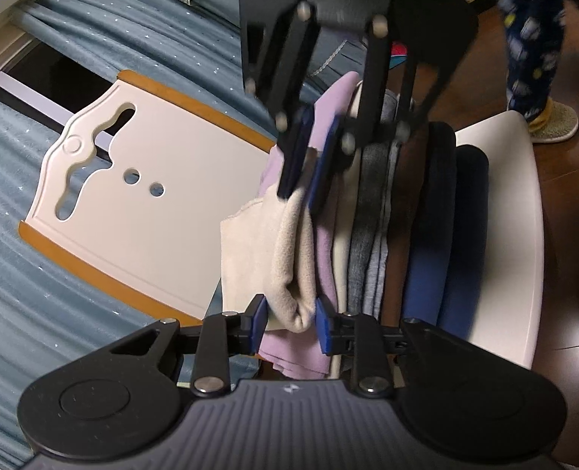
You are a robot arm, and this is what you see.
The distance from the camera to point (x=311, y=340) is 13.9 cm.
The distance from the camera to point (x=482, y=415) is 4.0 cm.
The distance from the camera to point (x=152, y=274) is 35.5 cm.
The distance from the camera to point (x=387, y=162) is 18.7 cm.
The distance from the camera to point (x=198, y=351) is 7.4 cm.
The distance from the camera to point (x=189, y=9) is 133.8 cm.
